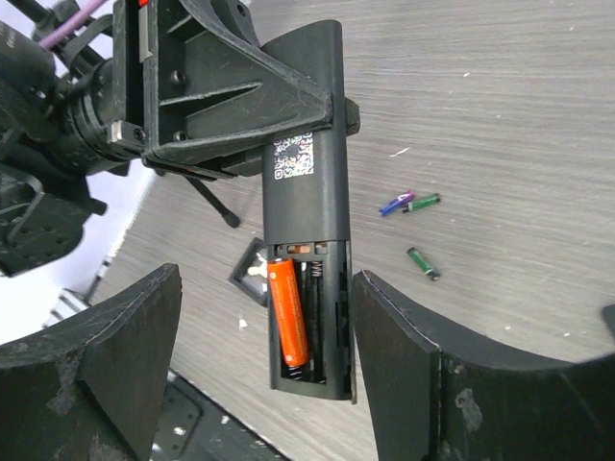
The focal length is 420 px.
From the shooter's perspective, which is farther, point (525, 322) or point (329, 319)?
point (525, 322)

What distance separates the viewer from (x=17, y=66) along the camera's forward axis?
0.674 ft

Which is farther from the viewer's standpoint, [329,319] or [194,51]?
[194,51]

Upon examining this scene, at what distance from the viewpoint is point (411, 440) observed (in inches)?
3.46

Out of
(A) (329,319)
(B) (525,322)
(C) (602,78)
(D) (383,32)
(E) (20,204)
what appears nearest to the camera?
(A) (329,319)

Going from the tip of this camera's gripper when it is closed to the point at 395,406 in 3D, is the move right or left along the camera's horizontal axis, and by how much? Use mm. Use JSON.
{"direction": "right", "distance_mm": 36}

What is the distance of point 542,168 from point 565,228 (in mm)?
68

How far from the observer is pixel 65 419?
2.53 inches

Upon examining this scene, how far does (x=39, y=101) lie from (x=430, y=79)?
46.5 centimetres

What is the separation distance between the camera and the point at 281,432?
0.456 meters

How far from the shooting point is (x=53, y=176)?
25.3cm

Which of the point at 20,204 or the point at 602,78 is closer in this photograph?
the point at 20,204

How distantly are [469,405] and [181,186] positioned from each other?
0.682 meters

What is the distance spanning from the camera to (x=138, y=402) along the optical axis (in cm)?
10.1

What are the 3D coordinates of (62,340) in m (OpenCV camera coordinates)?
(-0.047, 0.021, 0.076)

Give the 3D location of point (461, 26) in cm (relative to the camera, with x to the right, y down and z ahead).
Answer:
(19.9, -26.6, 55.7)

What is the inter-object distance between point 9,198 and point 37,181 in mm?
26

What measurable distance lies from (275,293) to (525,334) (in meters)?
0.316

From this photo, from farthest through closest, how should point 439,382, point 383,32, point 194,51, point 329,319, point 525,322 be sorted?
point 383,32 → point 525,322 → point 194,51 → point 329,319 → point 439,382

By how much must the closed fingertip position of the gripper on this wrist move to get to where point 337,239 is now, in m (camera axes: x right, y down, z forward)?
(0.027, -0.014, 0.012)

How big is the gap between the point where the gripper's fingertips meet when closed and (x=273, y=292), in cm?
1.9

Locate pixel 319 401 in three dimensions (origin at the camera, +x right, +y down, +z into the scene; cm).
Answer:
(1.2, 18.6, 45.1)

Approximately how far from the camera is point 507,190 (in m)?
0.449

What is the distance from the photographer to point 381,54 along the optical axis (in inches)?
23.70

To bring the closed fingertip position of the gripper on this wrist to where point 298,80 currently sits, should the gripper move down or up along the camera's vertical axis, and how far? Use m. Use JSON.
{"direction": "up", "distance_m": 0.076}

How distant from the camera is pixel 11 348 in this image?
72 millimetres
